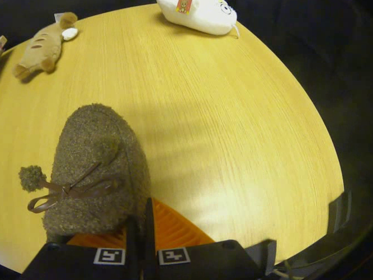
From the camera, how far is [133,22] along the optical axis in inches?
14.79

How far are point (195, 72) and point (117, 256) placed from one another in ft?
0.991

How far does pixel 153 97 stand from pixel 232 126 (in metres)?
0.126

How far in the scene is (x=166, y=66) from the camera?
0.977ft

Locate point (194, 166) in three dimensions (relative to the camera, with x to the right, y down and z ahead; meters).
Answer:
(0.010, 0.037, 0.225)

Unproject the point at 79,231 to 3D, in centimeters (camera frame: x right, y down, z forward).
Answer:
(-5.9, 6.5, 8.3)

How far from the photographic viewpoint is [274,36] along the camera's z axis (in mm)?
618

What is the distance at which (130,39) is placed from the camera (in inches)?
13.30

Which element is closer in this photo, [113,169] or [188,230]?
[188,230]

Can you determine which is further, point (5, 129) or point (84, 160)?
point (5, 129)

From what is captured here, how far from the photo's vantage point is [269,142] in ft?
0.791

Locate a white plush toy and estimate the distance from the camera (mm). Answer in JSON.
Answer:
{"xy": [196, 9], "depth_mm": 268}

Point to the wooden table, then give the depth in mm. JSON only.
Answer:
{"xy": [227, 115], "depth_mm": 258}

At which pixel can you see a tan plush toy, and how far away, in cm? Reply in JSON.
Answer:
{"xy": [42, 49], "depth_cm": 26.0}

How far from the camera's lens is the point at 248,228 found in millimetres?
193

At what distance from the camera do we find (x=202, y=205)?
0.204m

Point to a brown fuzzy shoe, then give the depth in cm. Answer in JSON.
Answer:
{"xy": [95, 171], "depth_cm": 11.4}

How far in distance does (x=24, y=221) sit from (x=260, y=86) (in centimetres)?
45.7

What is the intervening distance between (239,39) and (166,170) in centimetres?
35.5

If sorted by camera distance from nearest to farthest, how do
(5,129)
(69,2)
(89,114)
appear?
(89,114) → (5,129) → (69,2)

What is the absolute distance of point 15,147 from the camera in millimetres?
221
